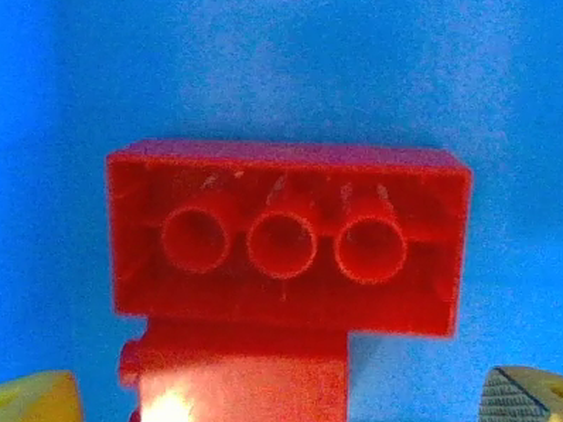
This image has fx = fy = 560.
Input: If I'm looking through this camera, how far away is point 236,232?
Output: 10.2cm
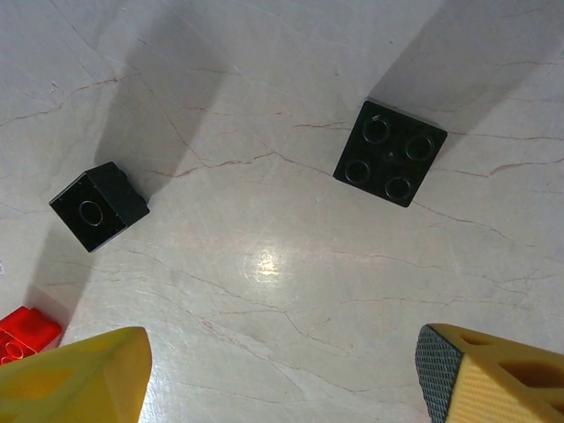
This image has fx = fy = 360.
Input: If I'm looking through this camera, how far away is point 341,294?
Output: 18.2cm
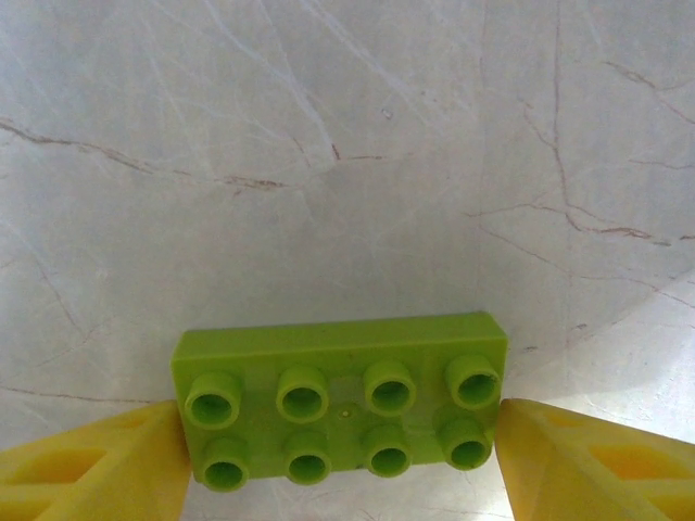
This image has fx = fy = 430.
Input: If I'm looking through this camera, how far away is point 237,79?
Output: 6.8cm
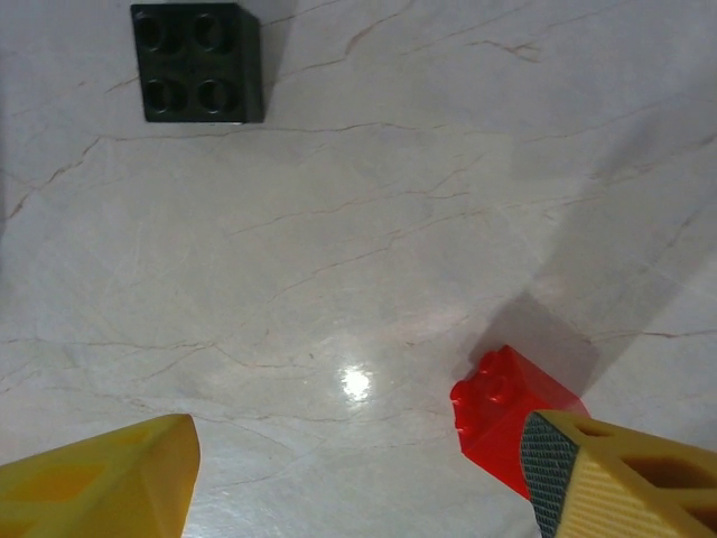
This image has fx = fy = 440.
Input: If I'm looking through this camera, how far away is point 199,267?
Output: 16.6cm
